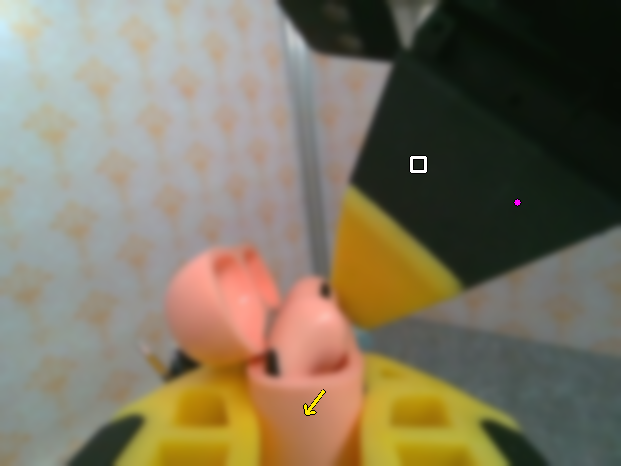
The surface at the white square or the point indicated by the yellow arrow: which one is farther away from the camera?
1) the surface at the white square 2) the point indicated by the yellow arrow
1

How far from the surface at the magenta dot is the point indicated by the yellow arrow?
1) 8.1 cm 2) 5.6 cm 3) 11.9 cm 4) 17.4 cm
2

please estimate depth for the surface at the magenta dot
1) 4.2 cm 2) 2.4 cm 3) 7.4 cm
3

